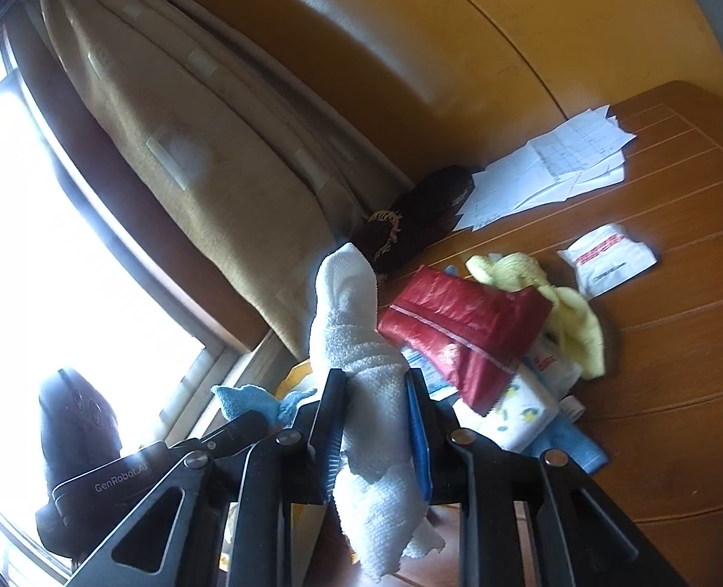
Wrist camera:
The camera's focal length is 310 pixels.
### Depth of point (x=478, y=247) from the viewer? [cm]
It's 38.7cm away.

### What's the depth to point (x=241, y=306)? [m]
It's roughly 0.501m from the lens.

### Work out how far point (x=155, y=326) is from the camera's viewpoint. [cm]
Point (x=155, y=326) sits about 51.5cm away.

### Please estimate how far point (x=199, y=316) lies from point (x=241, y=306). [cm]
roughly 10.4cm

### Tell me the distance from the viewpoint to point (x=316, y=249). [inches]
Estimated at 20.1in.

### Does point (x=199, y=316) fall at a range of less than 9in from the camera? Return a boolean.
false

